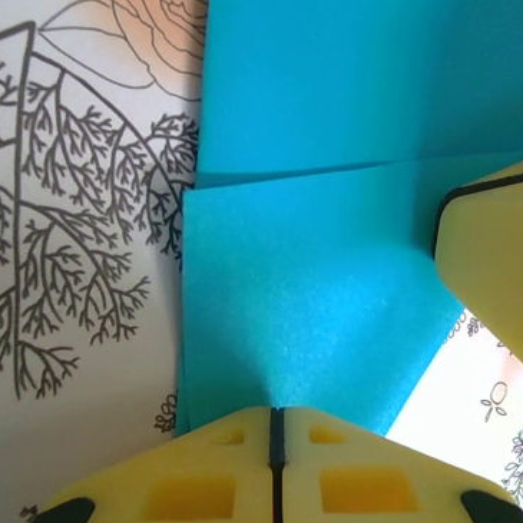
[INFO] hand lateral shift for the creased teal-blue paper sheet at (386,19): Right by 19 mm
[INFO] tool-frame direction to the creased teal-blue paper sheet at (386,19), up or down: Up
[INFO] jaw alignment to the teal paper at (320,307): Right by 8 mm, then up by 17 mm
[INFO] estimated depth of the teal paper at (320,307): 97 mm
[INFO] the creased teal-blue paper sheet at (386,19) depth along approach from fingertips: 36 mm
